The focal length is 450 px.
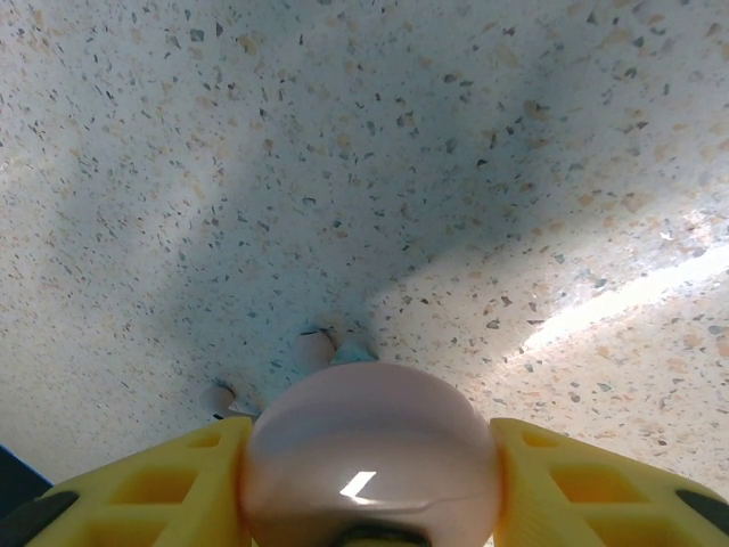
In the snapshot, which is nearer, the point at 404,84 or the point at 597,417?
the point at 404,84

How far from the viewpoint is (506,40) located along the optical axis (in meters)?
0.089

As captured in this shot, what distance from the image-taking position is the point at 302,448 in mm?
69

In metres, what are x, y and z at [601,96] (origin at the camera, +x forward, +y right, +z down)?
(0.088, 0.047, -0.036)

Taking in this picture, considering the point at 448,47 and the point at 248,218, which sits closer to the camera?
the point at 448,47

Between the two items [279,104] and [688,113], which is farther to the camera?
[279,104]

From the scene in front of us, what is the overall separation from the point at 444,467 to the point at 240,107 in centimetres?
10.5

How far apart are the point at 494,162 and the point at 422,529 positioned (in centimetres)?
7.8

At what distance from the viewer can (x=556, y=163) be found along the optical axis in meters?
0.099

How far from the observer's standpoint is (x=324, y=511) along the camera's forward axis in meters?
0.068

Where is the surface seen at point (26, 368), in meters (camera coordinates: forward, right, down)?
(0.327, -0.251, 0.067)

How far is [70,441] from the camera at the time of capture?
0.393m

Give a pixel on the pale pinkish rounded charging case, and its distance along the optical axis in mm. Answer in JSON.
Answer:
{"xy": [370, 438], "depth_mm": 69}

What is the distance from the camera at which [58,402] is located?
0.342 m

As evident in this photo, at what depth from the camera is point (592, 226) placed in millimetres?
103

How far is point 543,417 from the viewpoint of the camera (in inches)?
5.67

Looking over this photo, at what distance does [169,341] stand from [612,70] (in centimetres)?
20.6

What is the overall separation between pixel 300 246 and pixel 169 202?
53 mm
